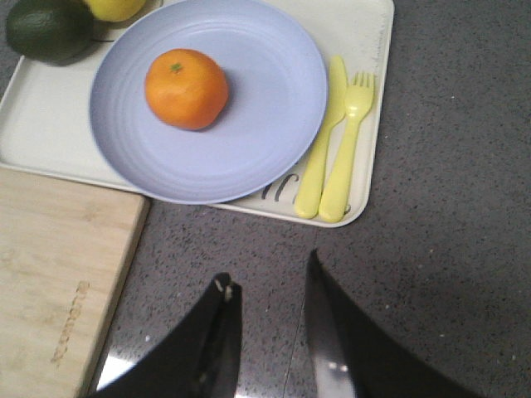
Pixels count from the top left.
**Width of the orange please. Answer in cm. No need to be exact.**
~7 cm.

**What distance separates the orange from the camera? Answer in cm. No need to be exact.**
~34 cm.

